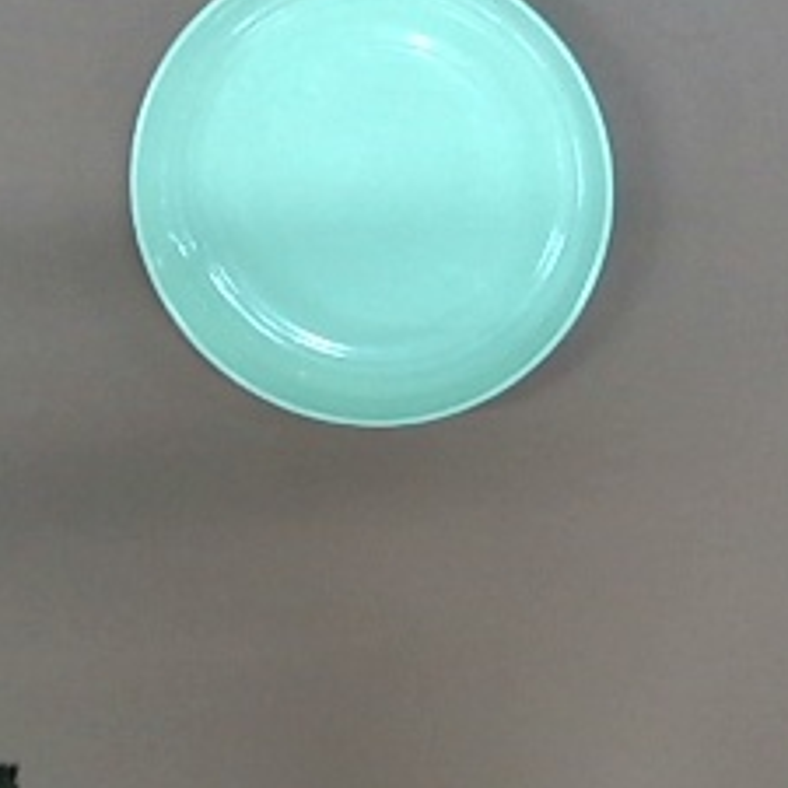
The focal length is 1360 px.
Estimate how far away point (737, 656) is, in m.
0.616
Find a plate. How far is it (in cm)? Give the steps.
Pixel: (372, 145)
Opposite edges: (131, 185), (611, 185)
Size in pixels = 611 − 131 = 480 px
Actual size ≈ 19.7 cm
Depth = focal length × actual size / size in pixels = 1360 × 19.7 / 480 = 55.8 cm
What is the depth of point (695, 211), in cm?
57.5
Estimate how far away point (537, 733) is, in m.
0.629
